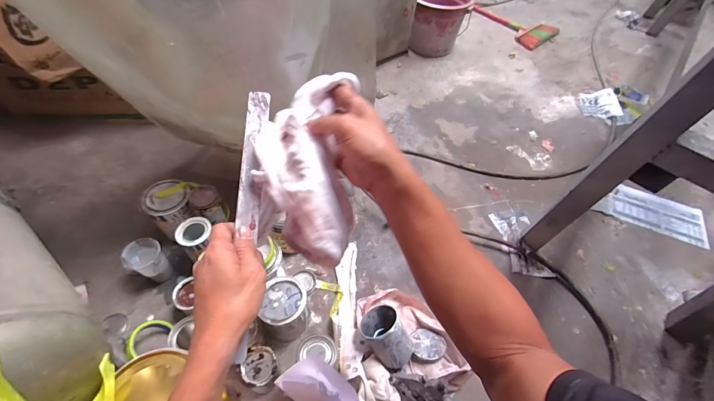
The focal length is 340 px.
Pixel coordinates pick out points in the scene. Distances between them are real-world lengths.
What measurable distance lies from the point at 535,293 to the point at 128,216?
1.12 meters

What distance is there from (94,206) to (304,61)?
79.9 centimetres

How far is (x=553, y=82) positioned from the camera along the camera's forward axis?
141.9 centimetres

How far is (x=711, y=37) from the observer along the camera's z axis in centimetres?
82.9

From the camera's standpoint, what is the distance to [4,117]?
3.695 ft

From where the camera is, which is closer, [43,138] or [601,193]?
[601,193]

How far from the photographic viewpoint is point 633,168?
600 mm

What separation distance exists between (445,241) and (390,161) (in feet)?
0.32

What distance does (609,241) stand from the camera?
3.022ft

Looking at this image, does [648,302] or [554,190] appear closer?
[648,302]

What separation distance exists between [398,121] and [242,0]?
0.75 metres

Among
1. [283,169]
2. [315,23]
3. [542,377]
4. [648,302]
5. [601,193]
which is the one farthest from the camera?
[648,302]

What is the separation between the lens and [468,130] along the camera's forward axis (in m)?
1.21

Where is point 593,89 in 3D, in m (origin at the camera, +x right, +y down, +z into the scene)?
(0.969, -0.455, 1.381)

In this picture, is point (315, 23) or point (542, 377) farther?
point (315, 23)

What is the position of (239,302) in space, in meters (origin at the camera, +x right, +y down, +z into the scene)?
(-0.108, 0.094, 0.308)

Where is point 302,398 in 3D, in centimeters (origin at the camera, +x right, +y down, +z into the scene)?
(-9.2, 33.4, 56.5)

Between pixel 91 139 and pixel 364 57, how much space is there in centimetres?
95.4

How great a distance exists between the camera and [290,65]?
22.35 inches

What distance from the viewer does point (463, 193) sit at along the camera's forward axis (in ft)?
3.30

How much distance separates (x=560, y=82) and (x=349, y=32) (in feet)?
3.22

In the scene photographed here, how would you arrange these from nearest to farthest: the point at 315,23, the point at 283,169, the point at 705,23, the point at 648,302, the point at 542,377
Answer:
the point at 542,377 < the point at 283,169 < the point at 315,23 < the point at 648,302 < the point at 705,23

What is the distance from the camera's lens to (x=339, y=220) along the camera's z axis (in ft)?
1.23
